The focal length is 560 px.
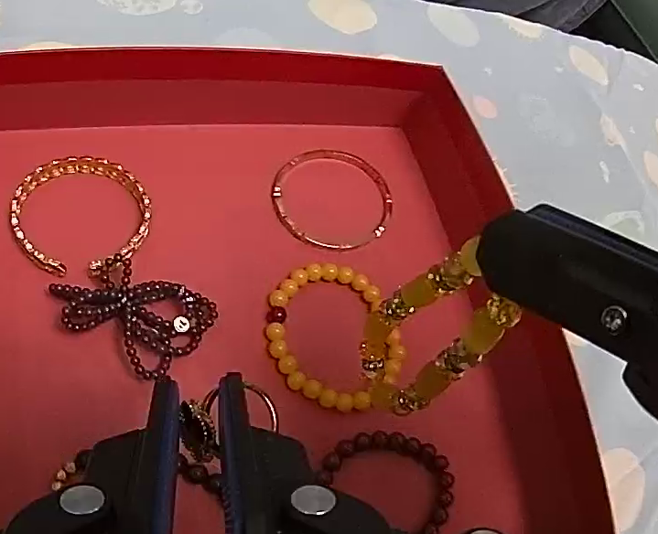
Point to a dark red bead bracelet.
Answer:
(389, 474)

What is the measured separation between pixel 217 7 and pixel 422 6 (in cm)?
16.8

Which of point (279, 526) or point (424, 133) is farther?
point (424, 133)

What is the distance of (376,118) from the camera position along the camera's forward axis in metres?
0.298

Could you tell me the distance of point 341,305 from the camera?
245mm

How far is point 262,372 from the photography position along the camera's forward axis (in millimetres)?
218

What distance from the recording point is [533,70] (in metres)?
0.411

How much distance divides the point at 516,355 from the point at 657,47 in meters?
1.020

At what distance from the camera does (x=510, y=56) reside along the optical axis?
408 mm

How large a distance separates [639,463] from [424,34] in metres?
0.311

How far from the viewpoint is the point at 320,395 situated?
0.715ft

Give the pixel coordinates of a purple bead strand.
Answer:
(141, 317)

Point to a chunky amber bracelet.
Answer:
(433, 345)

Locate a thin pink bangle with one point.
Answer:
[331,198]

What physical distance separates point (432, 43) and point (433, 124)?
0.123 m

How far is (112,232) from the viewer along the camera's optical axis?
22.0 cm

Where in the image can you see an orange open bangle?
(81, 218)

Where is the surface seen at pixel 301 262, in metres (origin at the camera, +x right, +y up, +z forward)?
(-0.012, 0.002, 0.247)

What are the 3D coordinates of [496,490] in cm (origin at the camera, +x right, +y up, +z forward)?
(7.9, -9.8, 23.2)

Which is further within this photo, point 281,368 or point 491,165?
point 491,165

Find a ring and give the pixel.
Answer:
(196, 429)

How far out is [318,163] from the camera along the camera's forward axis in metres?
0.277

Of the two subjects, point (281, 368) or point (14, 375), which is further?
point (281, 368)
